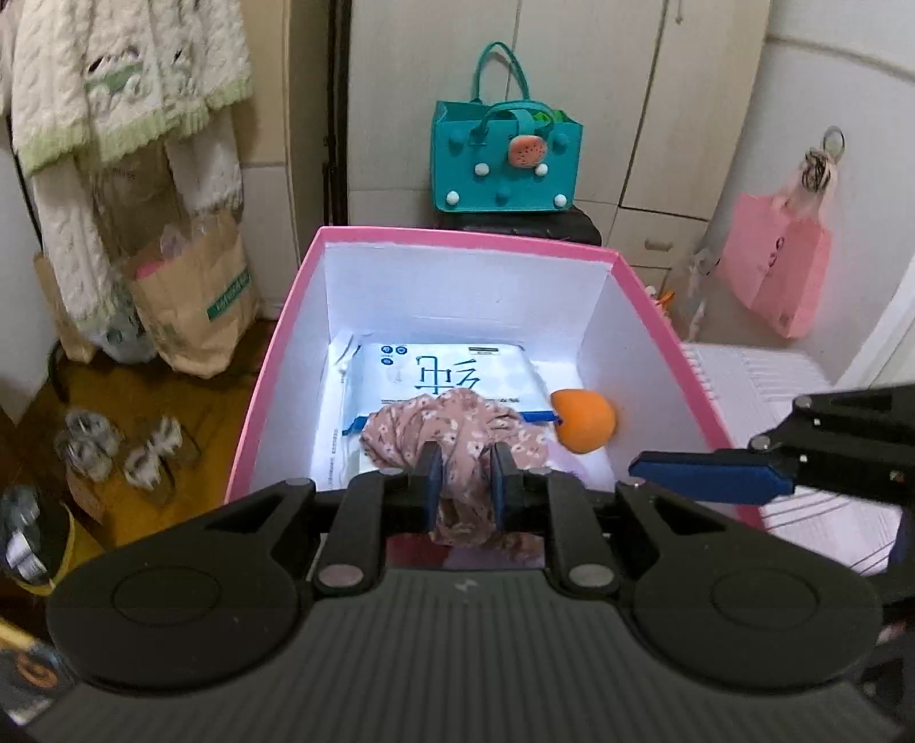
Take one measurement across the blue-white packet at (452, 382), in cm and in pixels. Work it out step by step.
Physical span: about 12.7 cm
Edges: (346, 390), (539, 377)
Span in the image = sqrt((539 - 346)^2 + (390 - 377)^2) = 193 px
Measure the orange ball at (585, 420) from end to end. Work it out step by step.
Physical span: about 4.3 cm
Edges: (580, 389), (591, 451)
Span in the image = sqrt((591 - 580)^2 + (451 - 389)^2) = 63 px
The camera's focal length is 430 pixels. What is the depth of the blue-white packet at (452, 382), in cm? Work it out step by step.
Depth = focal length * physical span / span in the image = 430 * 12.7 / 193 = 28.3 cm
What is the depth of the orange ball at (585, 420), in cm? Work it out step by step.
Depth = focal length * physical span / span in the image = 430 * 4.3 / 63 = 29.3 cm
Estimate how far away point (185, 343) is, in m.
0.840
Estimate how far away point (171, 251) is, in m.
0.804
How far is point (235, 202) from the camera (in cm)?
96.5
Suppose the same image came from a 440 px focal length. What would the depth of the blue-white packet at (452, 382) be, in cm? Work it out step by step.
Depth = focal length * physical span / span in the image = 440 * 12.7 / 193 = 29.0 cm
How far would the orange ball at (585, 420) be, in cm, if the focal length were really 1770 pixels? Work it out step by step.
Depth = focal length * physical span / span in the image = 1770 * 4.3 / 63 = 120.8 cm
